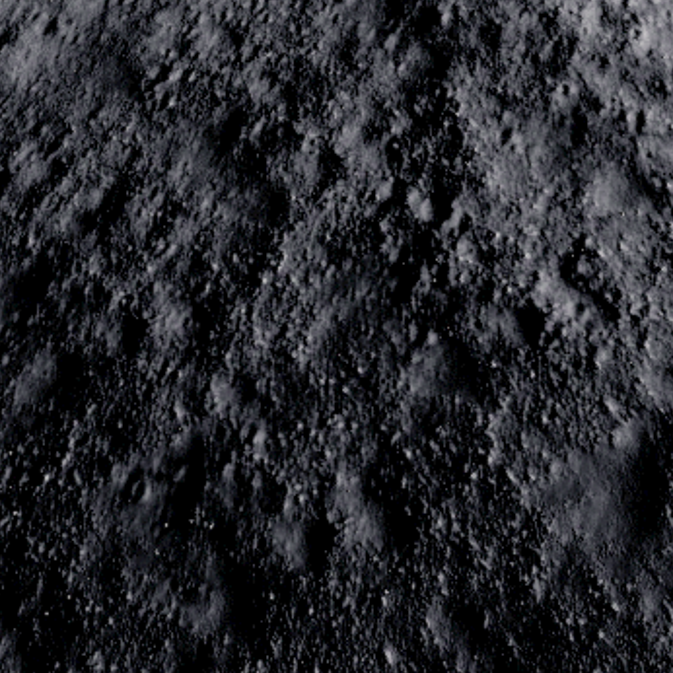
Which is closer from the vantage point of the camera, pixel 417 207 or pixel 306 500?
pixel 306 500

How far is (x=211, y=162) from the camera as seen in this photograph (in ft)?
34.2

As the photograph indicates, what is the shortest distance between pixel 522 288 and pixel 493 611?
4.28 metres

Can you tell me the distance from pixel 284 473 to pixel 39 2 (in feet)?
35.8

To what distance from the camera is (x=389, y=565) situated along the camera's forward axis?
7.91 meters

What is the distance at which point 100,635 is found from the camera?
8015mm

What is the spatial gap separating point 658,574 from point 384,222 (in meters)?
5.85

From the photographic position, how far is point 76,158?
35.1ft

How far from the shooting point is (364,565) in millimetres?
7945

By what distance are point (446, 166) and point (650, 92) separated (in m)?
3.75

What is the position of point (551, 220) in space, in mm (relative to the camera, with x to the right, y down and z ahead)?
(3280, -1802, 9514)

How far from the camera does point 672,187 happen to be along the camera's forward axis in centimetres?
960

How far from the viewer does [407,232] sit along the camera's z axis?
9.61 m

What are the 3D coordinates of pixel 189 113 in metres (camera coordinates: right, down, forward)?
(-2.64, -4.02, 10.82)

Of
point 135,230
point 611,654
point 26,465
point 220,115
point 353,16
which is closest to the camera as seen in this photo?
point 611,654

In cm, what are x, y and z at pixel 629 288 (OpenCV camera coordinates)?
(417, -71, 899)

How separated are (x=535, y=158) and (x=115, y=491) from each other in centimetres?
813

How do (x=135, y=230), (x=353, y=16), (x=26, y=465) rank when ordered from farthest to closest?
(x=353, y=16) > (x=135, y=230) > (x=26, y=465)

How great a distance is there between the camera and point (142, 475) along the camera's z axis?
28.4ft

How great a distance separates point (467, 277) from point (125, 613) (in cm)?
646

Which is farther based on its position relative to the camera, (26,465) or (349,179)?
(349,179)

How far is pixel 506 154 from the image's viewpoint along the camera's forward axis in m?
10.1

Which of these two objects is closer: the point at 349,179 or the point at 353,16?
the point at 349,179
